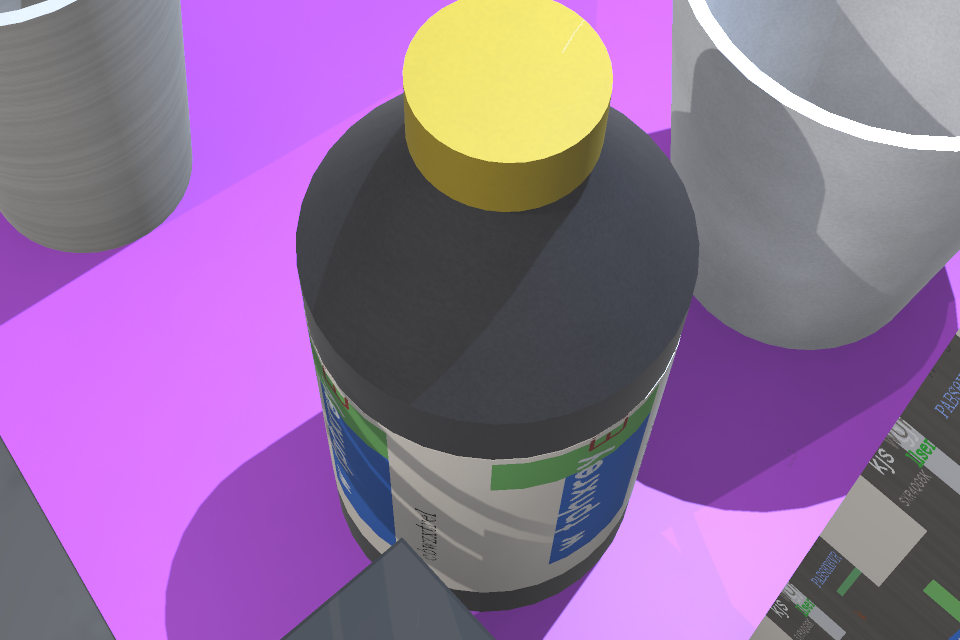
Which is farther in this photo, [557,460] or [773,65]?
[773,65]

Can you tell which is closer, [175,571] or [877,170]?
[877,170]

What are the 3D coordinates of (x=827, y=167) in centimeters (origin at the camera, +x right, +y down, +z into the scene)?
(6.4, -2.8, 27.8)

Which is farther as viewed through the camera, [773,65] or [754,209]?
[773,65]

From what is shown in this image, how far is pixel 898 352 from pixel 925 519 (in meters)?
0.140

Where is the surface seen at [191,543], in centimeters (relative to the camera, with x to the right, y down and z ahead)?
(-6.5, 5.1, 34.0)

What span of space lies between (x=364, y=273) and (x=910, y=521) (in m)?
0.094

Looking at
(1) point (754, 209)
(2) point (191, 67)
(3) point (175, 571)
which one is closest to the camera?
(1) point (754, 209)

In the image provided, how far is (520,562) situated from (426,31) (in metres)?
0.127

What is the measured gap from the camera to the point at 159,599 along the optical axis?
0.334 m

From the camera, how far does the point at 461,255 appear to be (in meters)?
0.227

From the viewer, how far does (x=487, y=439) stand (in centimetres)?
24.6

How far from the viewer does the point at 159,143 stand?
1.140ft

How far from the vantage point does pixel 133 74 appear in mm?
315

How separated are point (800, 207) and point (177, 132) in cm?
14.9

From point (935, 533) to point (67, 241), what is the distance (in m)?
0.224

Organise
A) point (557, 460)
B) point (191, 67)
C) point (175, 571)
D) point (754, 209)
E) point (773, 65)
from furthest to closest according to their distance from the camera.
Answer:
point (191, 67), point (773, 65), point (175, 571), point (754, 209), point (557, 460)

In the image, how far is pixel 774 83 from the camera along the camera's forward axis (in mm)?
269

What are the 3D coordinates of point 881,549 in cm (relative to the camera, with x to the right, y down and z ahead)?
(6.7, 3.8, 24.9)

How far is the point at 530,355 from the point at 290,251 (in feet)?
0.502

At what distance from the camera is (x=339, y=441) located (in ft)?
0.945

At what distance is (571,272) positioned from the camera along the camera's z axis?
230mm

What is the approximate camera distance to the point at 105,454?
13.76 inches
